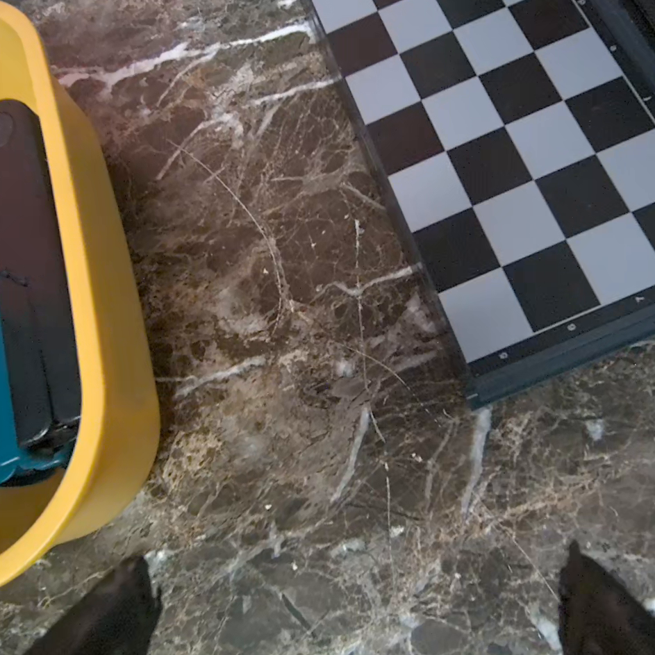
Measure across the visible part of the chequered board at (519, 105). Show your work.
True size ≈ 11.3 cm
Edge pixels: (381, 168), (617, 62)
Size in pixels = √((617 - 381)² + (168 - 62)²) = 259 px
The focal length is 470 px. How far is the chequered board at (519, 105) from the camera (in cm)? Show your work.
Depth = focal length × true size / size in pixels = 470 × 11.3 / 259 = 20.5 cm
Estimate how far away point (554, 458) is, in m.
0.20
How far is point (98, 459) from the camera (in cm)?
15.6
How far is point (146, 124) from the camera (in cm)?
28.1
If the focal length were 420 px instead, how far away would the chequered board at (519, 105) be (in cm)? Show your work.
Depth = focal length × true size / size in pixels = 420 × 11.3 / 259 = 18.3 cm
